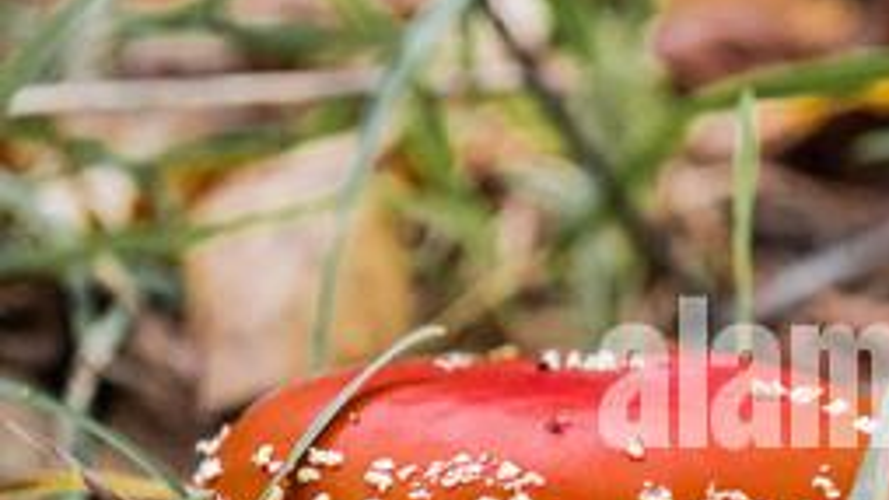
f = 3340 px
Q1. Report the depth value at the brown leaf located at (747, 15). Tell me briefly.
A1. Somewhere near 1041 mm.

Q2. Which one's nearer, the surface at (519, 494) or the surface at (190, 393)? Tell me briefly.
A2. The surface at (519, 494) sits closer.

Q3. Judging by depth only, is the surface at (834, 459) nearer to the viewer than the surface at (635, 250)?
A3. Yes

